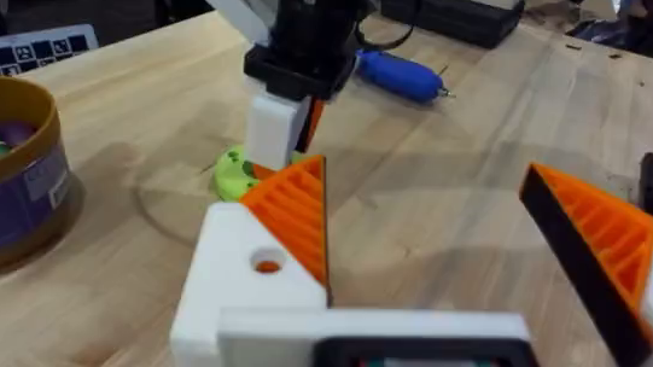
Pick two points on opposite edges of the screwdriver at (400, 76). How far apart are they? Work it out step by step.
Physical size ≈ 4.6 cm
Edge pixels: (394, 93), (406, 60)
Size in pixels = √((406 − 394)² + (93 − 60)²) = 35 px
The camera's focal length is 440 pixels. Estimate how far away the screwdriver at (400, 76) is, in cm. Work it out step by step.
Depth = focal length × physical size / size in pixels = 440 × 4.6 / 35 = 57.8 cm
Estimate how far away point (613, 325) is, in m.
0.158
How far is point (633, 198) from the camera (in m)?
0.464
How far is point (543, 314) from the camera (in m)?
0.338
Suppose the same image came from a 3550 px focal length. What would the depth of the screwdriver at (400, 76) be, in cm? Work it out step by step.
Depth = focal length × physical size / size in pixels = 3550 × 4.6 / 35 = 466.6 cm
